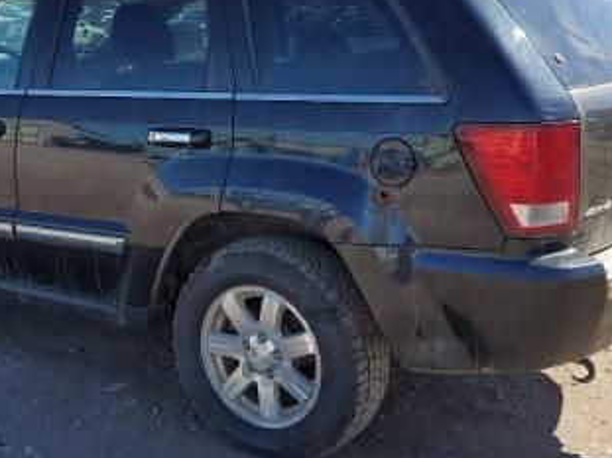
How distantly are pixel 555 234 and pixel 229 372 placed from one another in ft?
4.51

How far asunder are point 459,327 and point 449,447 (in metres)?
0.78

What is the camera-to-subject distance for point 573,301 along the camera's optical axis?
3.18 meters

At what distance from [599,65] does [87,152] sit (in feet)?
6.58

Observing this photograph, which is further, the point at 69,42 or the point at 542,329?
the point at 69,42

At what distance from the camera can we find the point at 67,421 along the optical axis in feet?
13.2

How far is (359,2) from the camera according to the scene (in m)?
3.41

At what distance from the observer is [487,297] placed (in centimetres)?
320

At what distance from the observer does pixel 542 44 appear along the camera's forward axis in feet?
10.9

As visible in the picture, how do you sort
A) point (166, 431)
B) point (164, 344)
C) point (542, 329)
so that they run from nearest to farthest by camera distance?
1. point (542, 329)
2. point (166, 431)
3. point (164, 344)

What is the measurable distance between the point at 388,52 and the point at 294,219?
67cm

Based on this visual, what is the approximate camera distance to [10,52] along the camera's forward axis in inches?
169

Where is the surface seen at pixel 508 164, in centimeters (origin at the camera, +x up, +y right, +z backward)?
(21, 64, -311)

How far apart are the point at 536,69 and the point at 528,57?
5cm

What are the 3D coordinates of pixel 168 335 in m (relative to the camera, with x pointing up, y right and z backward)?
(-0.55, -0.71, -5.00)

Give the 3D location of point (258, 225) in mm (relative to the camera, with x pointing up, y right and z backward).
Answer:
(16, -179, -3657)

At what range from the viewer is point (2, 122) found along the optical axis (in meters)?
4.20

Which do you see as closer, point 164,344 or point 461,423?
point 461,423

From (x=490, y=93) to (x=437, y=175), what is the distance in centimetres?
31

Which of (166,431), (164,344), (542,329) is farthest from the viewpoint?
(164,344)

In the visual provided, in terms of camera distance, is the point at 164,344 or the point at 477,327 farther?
the point at 164,344

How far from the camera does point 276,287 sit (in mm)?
3514

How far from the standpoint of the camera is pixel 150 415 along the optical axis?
4082 mm
